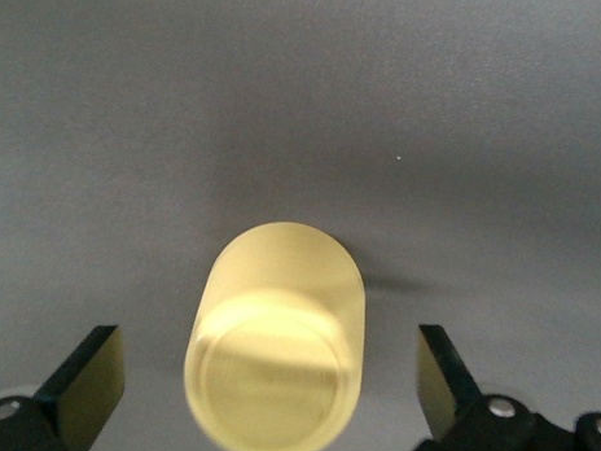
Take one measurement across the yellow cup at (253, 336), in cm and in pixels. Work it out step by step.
True size ≈ 5.7 cm
Opposite edges: (195, 322), (362, 364)
Size in the image = sqrt((362 - 195)^2 + (364 - 322)^2) = 172 px
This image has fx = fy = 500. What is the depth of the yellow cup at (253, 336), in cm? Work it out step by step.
Distance = focal length * true size / size in the image = 500 * 5.7 / 172 = 16.6 cm
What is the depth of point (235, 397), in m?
0.157
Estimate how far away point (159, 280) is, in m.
0.244
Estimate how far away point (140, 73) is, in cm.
24.1
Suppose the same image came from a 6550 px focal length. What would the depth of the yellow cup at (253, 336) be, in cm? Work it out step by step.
Distance = focal length * true size / size in the image = 6550 * 5.7 / 172 = 217.1 cm
